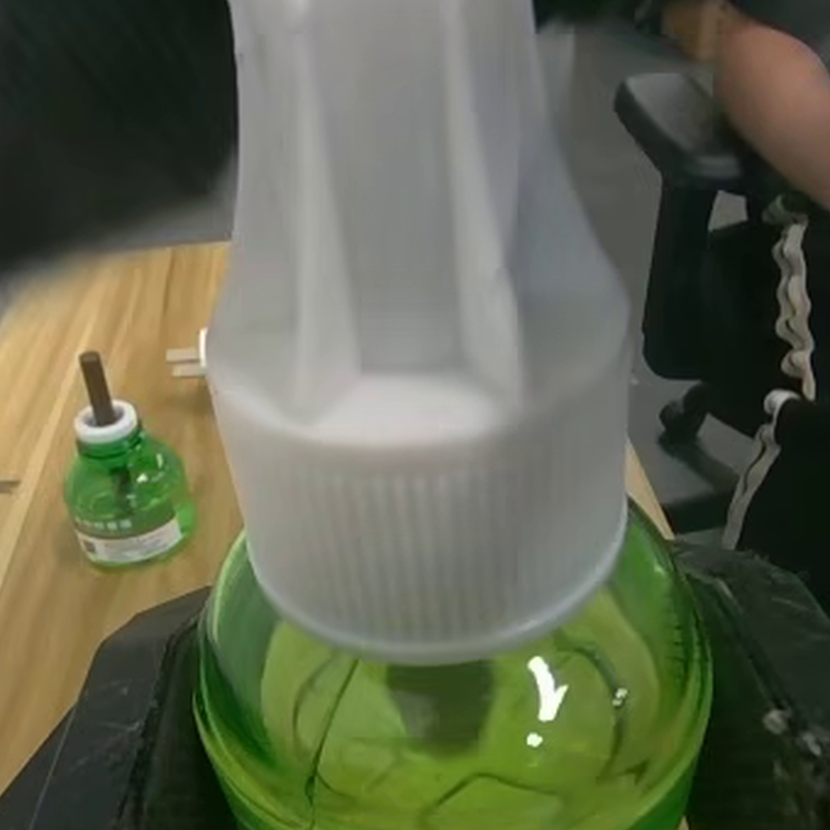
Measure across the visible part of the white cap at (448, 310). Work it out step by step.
True size ≈ 2.6 cm
Opposite edges: (220, 310), (623, 310)
Size in the image = 623 - 220 = 403 px
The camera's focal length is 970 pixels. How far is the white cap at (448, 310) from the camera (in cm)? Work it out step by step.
Depth = focal length * true size / size in the image = 970 * 2.6 / 403 = 6.3 cm
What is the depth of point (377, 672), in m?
0.067
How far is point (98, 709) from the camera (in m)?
0.075
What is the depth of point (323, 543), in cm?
6.3
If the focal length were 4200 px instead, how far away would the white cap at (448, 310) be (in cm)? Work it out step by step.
Depth = focal length * true size / size in the image = 4200 * 2.6 / 403 = 27.1 cm
